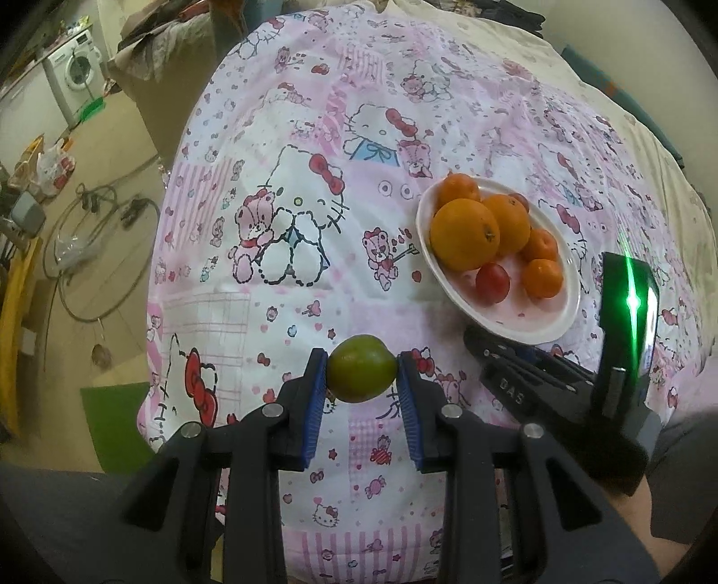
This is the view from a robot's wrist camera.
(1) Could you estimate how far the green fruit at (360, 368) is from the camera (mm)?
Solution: 113 mm.
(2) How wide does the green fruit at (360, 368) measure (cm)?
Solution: 3.2 cm.
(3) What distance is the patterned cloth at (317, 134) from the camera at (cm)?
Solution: 25.4 cm.
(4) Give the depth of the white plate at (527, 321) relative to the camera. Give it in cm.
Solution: 22.7 cm.
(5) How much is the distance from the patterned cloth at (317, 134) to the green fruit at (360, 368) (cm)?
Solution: 24.3 cm.
